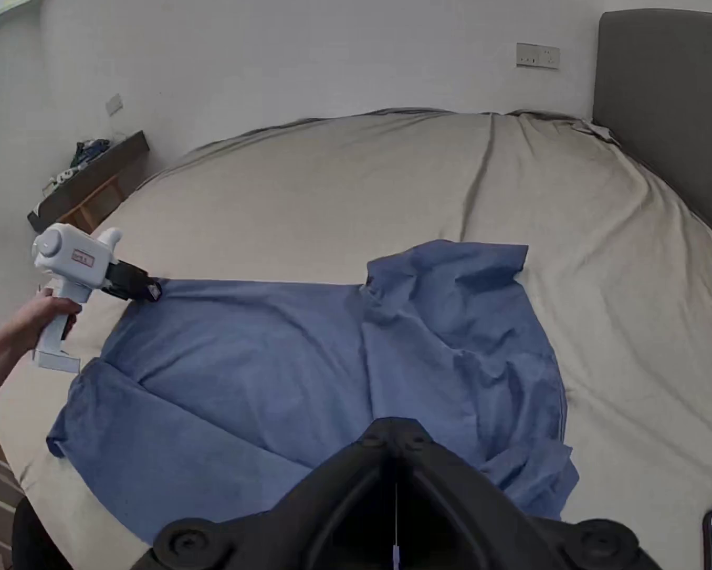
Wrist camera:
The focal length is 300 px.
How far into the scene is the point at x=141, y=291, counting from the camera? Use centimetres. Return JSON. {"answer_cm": 42.4}
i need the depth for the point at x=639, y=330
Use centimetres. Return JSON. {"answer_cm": 23.5}
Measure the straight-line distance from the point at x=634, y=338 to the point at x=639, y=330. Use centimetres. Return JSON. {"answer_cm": 1.9}
